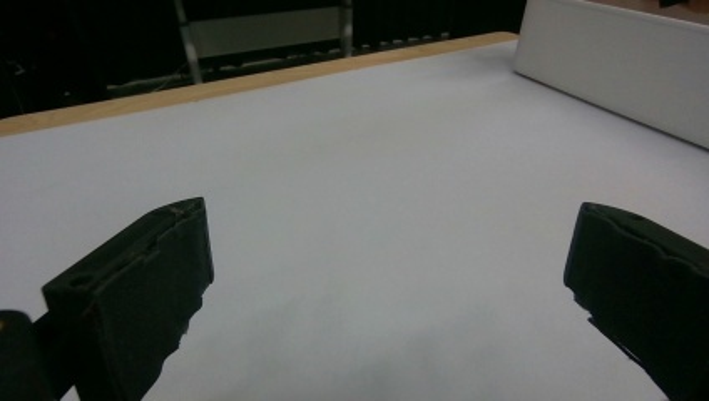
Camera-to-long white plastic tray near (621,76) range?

14.3 inches.

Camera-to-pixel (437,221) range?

9.7 inches.

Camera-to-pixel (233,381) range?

6.4 inches.

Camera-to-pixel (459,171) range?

11.6 inches.

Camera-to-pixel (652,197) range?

10.8 inches.

